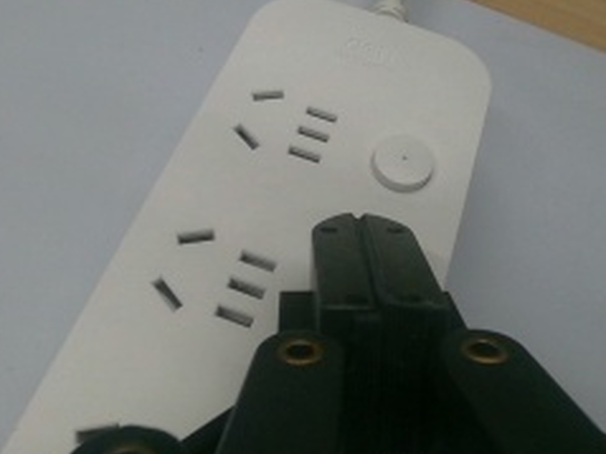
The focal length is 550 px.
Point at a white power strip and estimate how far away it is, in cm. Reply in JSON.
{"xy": [267, 239], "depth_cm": 11.5}
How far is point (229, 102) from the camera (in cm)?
13.0
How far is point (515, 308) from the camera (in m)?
0.146
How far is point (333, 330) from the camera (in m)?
0.074
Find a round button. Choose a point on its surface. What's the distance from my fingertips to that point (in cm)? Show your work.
Where the fingertips would meet: at (339, 260), depth ~ 11.2 cm
Round button: at (399, 158), depth ~ 12.5 cm
Forward = object depth - fingertip depth = 12.5 - 11.2 = 1.3 cm
Right of the fingertips ~ 1.5 cm
Down from the fingertips ~ -2.2 cm
Distance = sqrt(forward**2 + right**2 + down**2) = sqrt(1.3**2 + 1.5**2 + (-2.2)**2) = 3.0 cm
